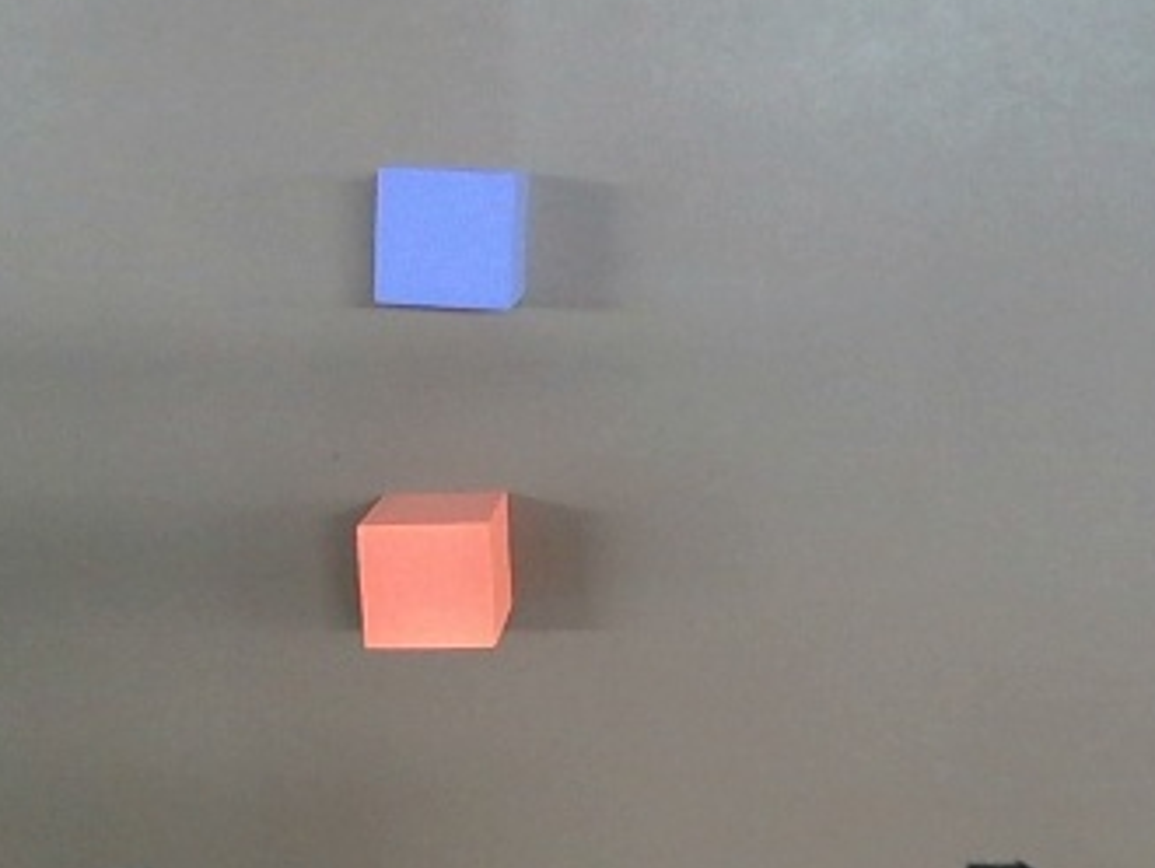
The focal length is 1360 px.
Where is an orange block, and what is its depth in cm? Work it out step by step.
Location: (432, 547)
Edge pixels: (362, 572), (509, 572)
Size in the image = 509 - 362 = 147 px
Actual size ≈ 6.8 cm
Distance = focal length × actual size / size in the image = 1360 × 6.8 / 147 = 62.9 cm
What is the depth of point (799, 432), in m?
0.667
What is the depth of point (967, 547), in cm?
67.5
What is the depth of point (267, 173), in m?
0.650
